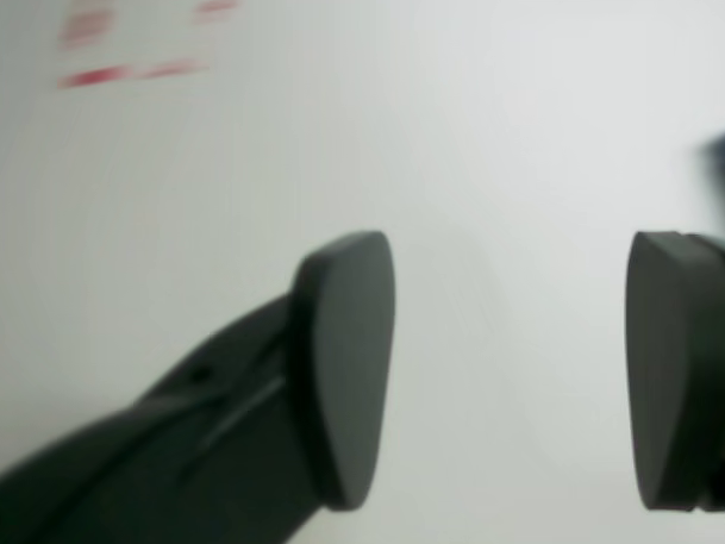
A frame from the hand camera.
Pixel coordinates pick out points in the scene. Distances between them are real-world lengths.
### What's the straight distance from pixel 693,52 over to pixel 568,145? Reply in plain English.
As the crow flies, pixel 693,52 to pixel 568,145 is 2.3 inches.

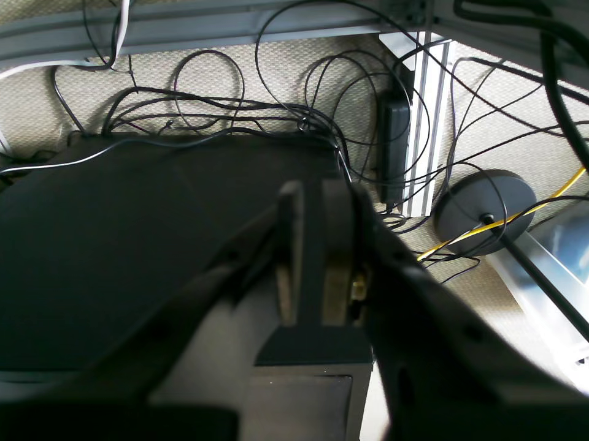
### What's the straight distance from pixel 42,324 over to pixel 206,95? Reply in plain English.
As the crow flies, pixel 42,324 to pixel 206,95 is 18.2 inches.

